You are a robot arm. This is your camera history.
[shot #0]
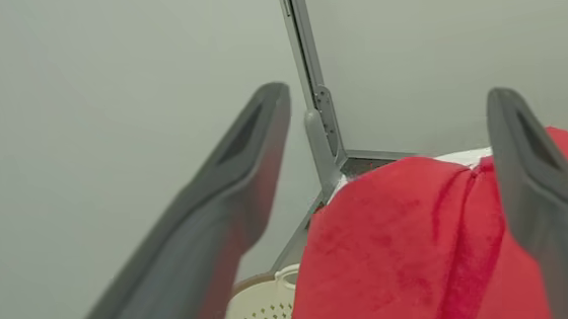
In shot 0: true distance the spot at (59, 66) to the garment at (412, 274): 404 mm
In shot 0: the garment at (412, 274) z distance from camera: 276 mm
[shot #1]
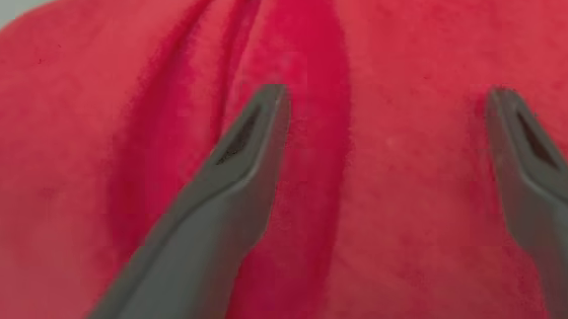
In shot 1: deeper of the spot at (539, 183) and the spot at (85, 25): the spot at (85, 25)
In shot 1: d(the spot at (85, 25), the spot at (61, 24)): 5 mm
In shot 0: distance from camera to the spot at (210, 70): 702 mm
